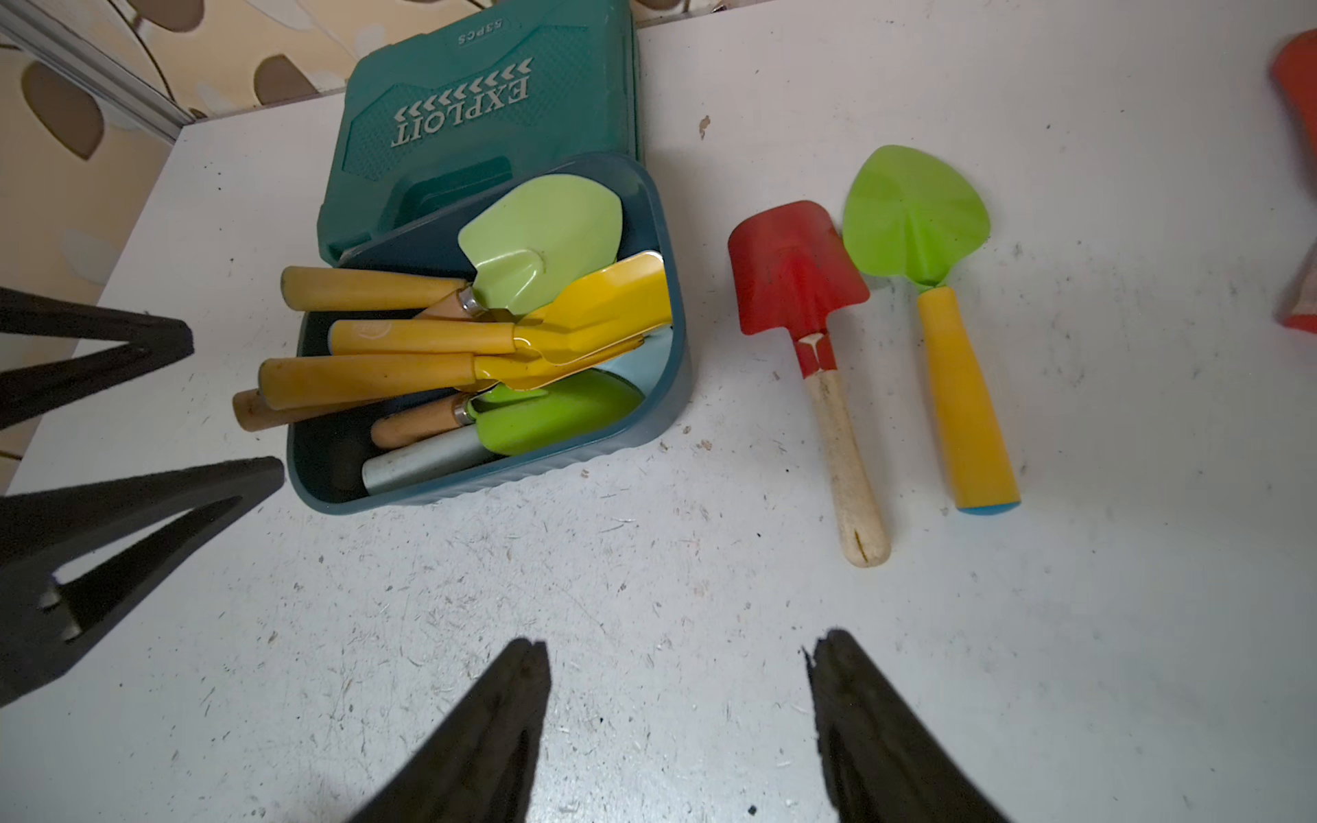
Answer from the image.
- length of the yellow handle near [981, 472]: 4.1 inches
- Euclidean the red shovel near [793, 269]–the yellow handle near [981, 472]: 5.2 inches
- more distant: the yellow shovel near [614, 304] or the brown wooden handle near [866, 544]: The yellow shovel
